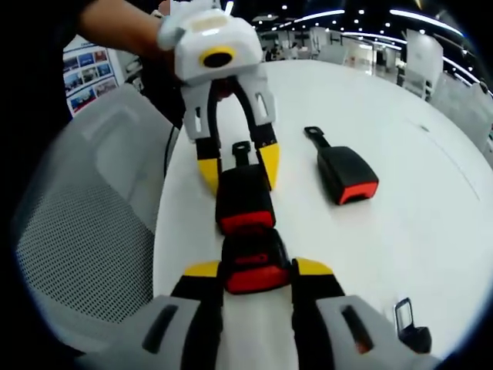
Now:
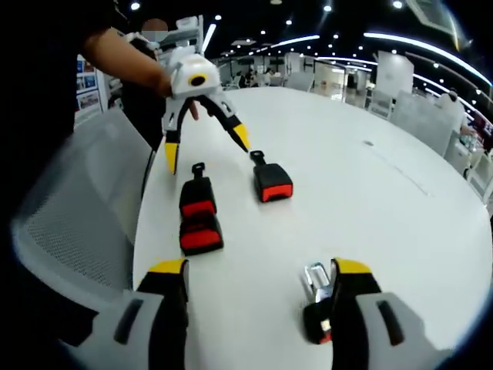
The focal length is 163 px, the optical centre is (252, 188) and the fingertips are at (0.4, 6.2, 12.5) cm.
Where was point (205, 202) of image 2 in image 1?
[261, 211]
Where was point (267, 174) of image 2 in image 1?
[344, 167]
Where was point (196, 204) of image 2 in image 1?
[245, 215]
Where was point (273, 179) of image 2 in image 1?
[354, 175]
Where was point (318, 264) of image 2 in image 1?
[407, 299]
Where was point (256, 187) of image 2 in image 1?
[324, 180]
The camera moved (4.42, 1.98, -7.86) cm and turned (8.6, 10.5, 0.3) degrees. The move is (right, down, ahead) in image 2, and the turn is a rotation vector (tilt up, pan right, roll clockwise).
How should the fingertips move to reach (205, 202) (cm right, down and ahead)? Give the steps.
Same point in image 1: (261, 211)
Lens distortion: small
Without the rotation = (261, 211) rotated by (-8.6, -10.5, -0.3) degrees = (231, 237)
Shift in y = 237 - 202 = 35 px
Pixels from centre = 237 - 188 = 49 px
Depth = (focal length * move down - pixels from centre * move ahead) / shift = (163 * 1.98 - 49 * (-7.86)) / 35 = (322.74 - (-385.14)) / 35 = 707.88 / 35 = 20.2 cm
Right of the camera ~ -6.1 cm
Down from the camera ~ 1.7 cm
Offset = (right, down, depth) - fingertips = (-6.1, 1.7, 20.2) - (0.4, 6.2, 12.5) = (-6.5, -4.5, 7.7) cm
Would closing now pinch that exact spot? no
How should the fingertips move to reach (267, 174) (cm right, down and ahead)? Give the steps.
Same point in image 1: (344, 167)
Lens distortion: too large to triangulate
Depth ~ 24.3 cm
Right of the camera = (x - centre x) * depth / focal length = (267 - 252) * 24.3 / 163 = 2.2 cm
Down from the camera = (y - centre y) * depth / focal length = (174 - 188) * 24.3 / 163 = -2.1 cm
Offset = (right, down, depth) - fingertips = (2.2, -2.1, 24.3) - (0.4, 6.2, 12.5) = (1.8, -8.3, 11.8) cm
Would closing now pinch that exact spot? no
